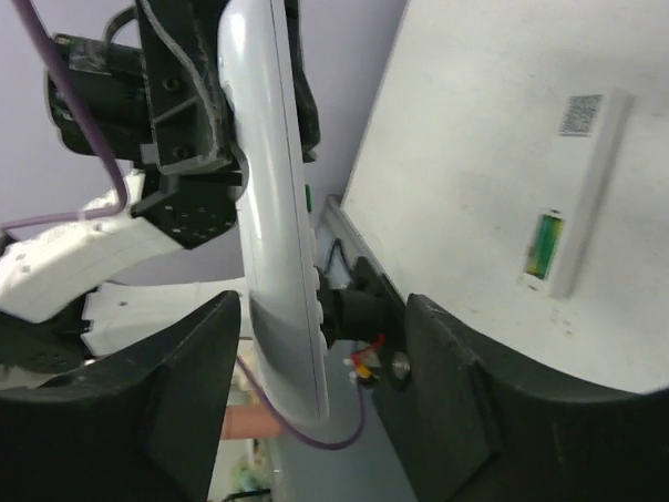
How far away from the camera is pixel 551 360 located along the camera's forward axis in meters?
0.322

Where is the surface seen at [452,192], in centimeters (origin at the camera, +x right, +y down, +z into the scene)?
(12.3, -6.1, 45.6)

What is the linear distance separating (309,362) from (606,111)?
0.921 feet

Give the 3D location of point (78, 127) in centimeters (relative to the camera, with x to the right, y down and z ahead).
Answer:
(-15.7, -7.5, 26.2)

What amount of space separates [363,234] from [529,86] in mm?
320

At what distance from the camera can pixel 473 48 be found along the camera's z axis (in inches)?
17.68

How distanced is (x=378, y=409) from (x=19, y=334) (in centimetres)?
39.1

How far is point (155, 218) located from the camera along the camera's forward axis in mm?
328

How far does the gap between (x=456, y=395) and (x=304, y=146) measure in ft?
0.302

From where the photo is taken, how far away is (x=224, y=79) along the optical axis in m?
0.131

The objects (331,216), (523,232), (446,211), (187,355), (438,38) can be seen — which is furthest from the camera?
(331,216)

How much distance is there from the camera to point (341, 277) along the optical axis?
0.691 metres

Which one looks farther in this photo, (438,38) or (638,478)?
(438,38)

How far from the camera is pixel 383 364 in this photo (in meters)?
0.532

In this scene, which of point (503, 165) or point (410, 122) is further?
point (410, 122)

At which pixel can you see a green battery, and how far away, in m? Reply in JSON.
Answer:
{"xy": [542, 246], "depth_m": 0.318}

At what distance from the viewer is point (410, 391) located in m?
0.479

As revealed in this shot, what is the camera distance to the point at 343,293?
0.529 meters
